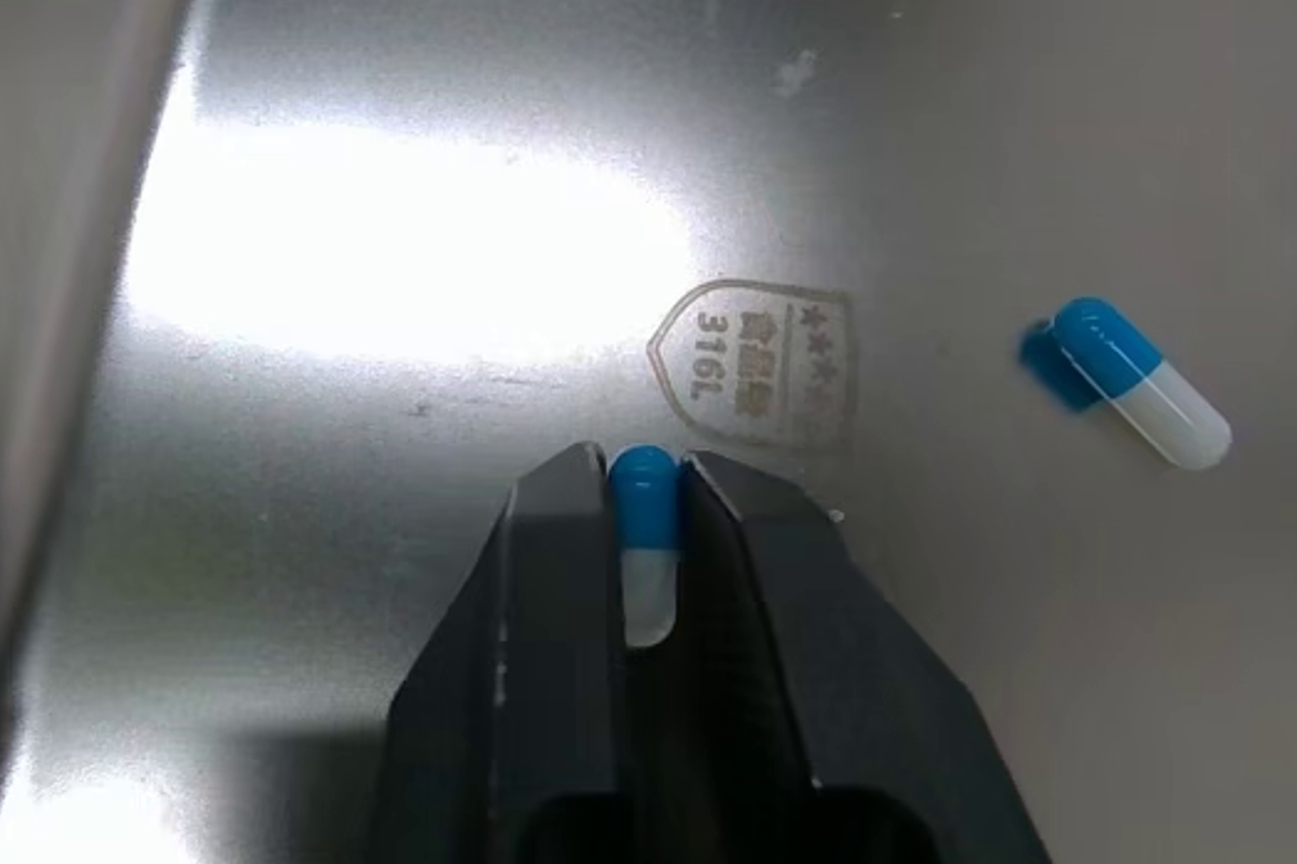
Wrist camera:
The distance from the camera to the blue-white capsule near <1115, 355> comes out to four inches.
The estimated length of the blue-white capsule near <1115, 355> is one inch.
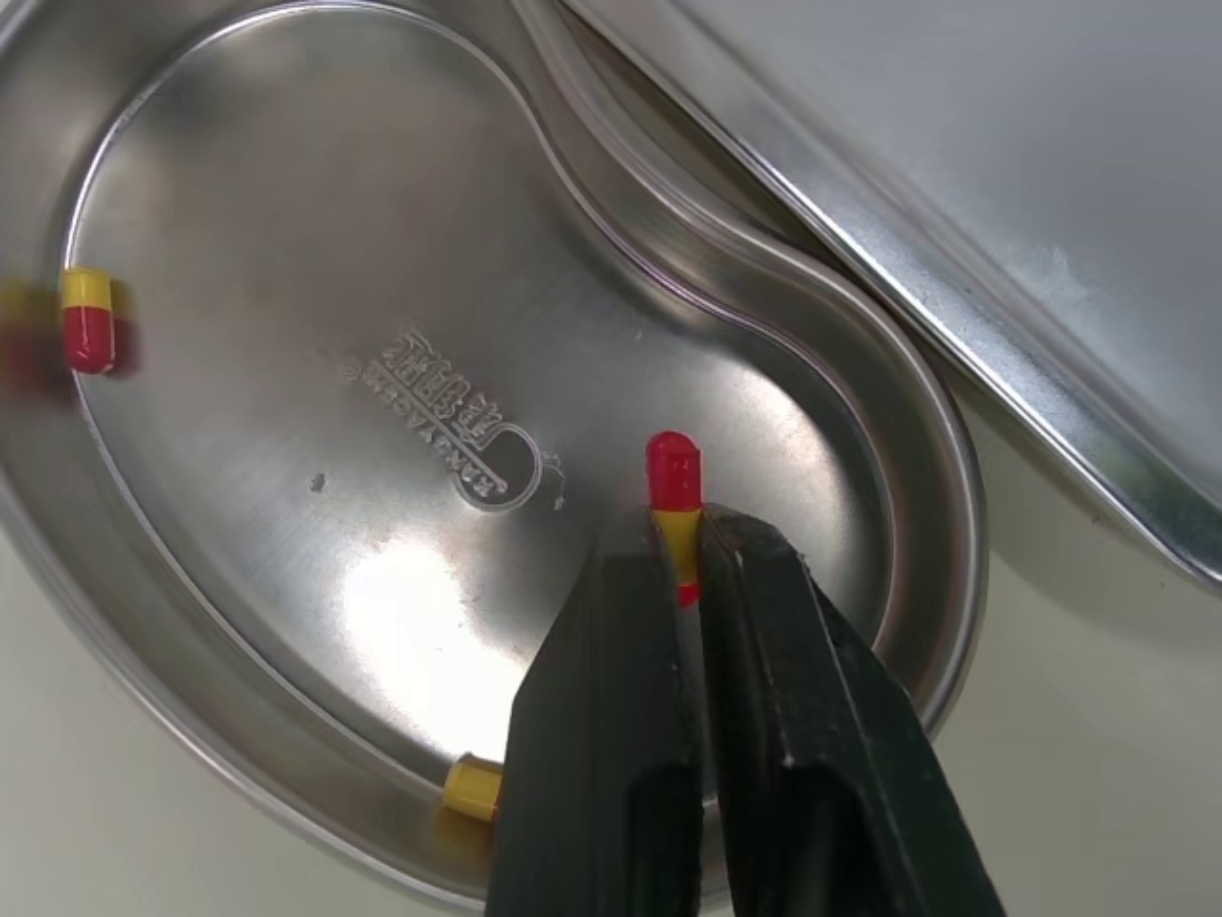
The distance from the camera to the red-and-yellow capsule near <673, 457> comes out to four inches.
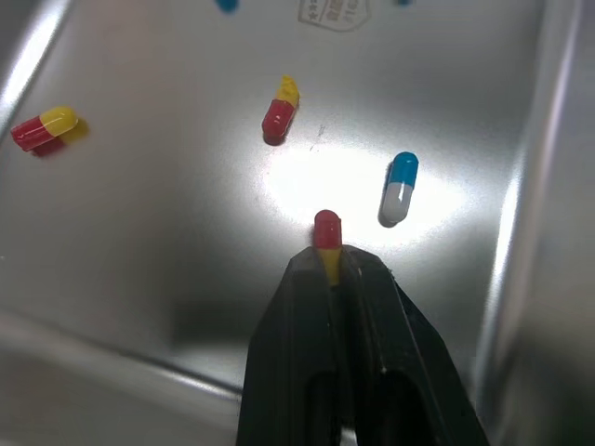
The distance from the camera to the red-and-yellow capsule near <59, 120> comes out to four inches.
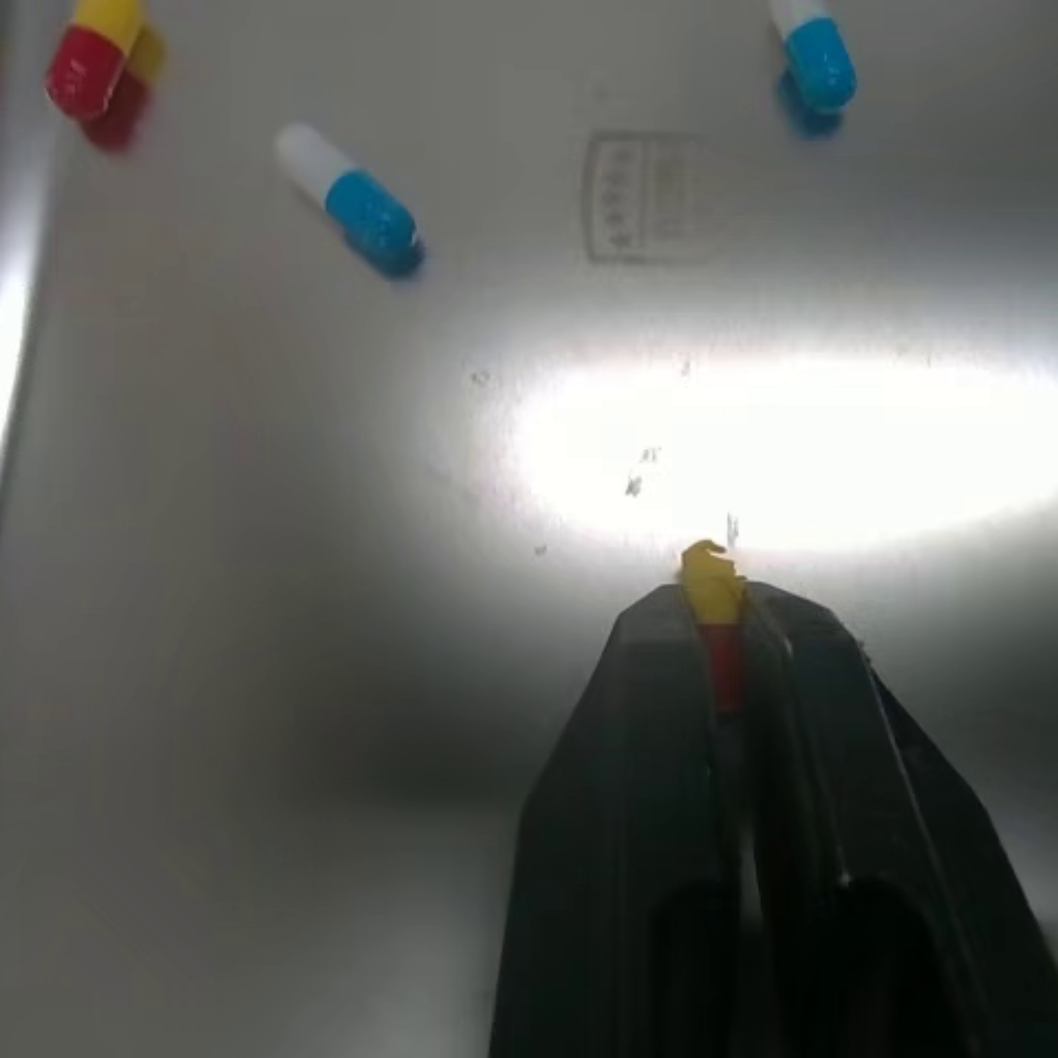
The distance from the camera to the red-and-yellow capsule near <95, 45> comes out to five inches.
